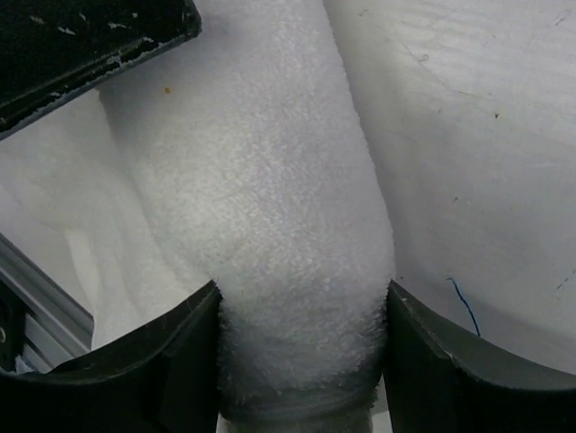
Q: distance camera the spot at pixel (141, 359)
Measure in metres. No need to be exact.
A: 0.08 m
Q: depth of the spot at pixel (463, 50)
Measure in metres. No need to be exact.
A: 0.14 m
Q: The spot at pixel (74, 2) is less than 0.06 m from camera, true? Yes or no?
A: no
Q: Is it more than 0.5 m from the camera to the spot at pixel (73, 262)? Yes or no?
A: no
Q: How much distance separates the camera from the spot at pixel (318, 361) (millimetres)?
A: 119 mm
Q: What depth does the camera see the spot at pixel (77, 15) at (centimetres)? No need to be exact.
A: 9 cm
